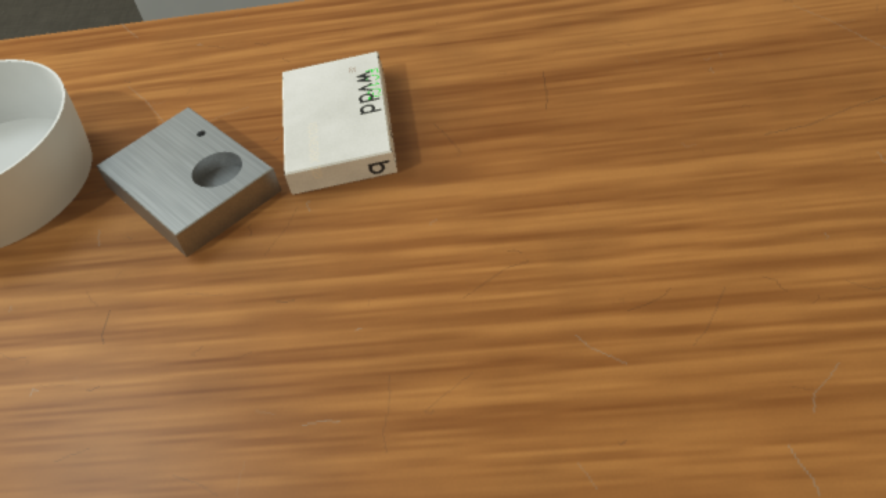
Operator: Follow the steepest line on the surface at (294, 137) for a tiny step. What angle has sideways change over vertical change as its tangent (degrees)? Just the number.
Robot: 90
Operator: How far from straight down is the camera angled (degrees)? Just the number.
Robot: 45
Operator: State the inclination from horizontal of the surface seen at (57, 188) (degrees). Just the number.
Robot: 85
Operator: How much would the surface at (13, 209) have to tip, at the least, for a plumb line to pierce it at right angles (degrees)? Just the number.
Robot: 86
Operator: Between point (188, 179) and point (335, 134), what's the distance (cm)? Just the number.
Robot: 7
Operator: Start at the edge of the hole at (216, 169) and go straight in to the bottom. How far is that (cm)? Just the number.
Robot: 1
